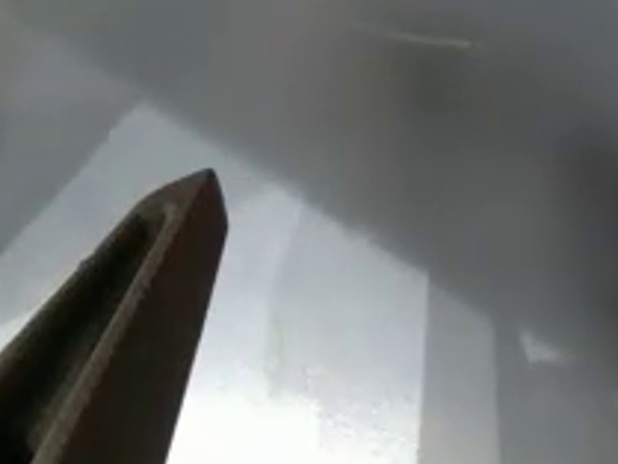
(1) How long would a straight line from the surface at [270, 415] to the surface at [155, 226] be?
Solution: Approx. 4.5 inches
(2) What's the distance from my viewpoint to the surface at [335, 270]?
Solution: Approx. 9.0 inches
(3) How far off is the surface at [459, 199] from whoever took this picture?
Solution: Approx. 8.9 inches
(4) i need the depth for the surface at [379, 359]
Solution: Approx. 8.6 inches
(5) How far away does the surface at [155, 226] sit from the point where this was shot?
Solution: Approx. 4.5 inches
